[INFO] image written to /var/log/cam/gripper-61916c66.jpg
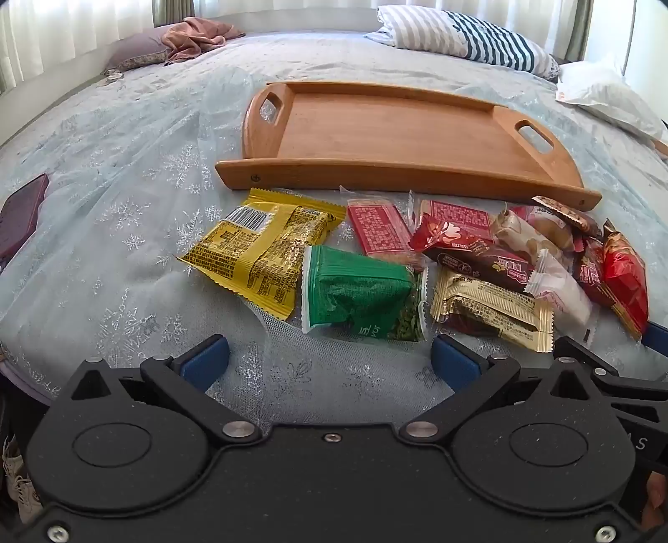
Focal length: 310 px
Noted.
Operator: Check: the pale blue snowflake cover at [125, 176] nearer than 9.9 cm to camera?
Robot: Nope
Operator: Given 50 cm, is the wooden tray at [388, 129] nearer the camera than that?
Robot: Yep
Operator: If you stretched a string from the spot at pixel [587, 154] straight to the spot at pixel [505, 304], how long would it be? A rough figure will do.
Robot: Approx. 43 cm
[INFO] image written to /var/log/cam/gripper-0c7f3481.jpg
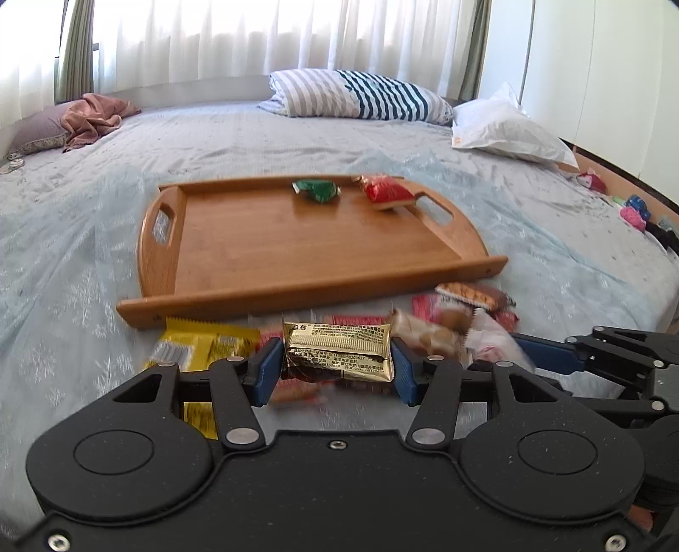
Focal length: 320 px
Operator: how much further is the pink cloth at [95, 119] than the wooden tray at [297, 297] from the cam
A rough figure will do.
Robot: Approx. 53 cm
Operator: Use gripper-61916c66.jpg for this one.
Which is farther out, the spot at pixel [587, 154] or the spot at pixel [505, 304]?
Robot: The spot at pixel [587, 154]
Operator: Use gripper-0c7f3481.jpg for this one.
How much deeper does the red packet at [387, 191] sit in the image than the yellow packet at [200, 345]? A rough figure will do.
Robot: Approx. 22 cm
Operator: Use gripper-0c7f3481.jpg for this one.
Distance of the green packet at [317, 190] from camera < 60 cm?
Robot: Yep
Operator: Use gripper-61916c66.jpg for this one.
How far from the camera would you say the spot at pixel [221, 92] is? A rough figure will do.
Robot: Approx. 38 cm
